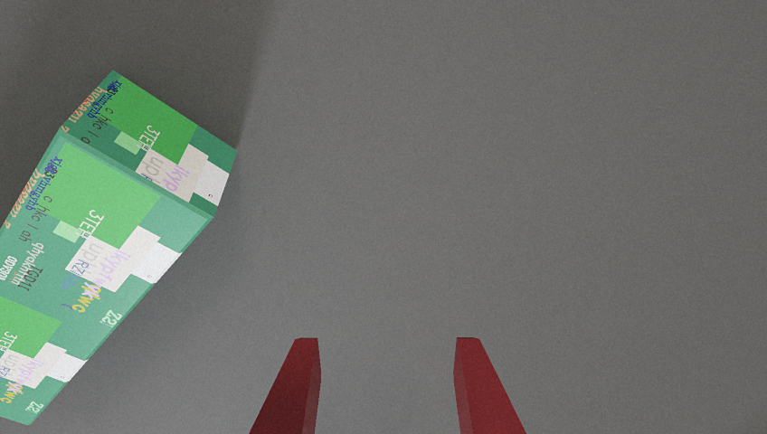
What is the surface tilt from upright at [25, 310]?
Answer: 90°.
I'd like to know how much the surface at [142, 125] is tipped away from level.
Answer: 90°.
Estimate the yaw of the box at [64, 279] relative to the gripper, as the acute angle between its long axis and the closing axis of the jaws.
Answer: 48°.
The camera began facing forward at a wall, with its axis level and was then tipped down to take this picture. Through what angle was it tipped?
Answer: 51°.
